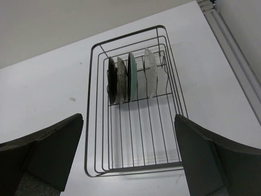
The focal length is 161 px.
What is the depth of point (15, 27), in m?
0.657
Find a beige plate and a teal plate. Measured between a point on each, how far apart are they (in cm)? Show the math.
Beige plate: pixel (120, 79), depth ≈ 43.9 cm
Teal plate: pixel (132, 77), depth ≈ 42.6 cm
Difference in the image plane ≈ 3.2 cm
Depth difference = 43.9 - 42.6 = 1.3 cm
Total distance = √(difference in the image plane² + depth difference²) = √(3.2² + 1.3²) = 3.5 cm
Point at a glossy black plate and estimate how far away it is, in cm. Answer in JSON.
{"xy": [111, 79], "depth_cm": 42.7}
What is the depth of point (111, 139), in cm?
49.3
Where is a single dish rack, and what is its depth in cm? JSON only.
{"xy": [93, 122], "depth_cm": 53.8}
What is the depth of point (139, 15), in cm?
67.6
